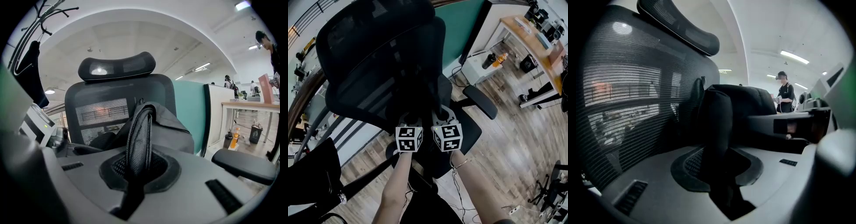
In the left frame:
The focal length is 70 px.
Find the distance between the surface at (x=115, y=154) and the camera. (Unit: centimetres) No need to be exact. 7 centimetres from the camera.
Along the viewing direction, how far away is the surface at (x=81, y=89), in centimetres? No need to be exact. The camera is 22 centimetres from the surface at (x=81, y=89).
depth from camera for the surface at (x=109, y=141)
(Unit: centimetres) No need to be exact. Approximately 21 centimetres.
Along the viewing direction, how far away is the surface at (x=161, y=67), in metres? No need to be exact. 3.86 metres or so.
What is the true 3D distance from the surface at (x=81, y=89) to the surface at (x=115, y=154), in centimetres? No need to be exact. Estimated: 32 centimetres.
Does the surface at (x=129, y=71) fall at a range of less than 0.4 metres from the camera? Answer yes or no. Yes
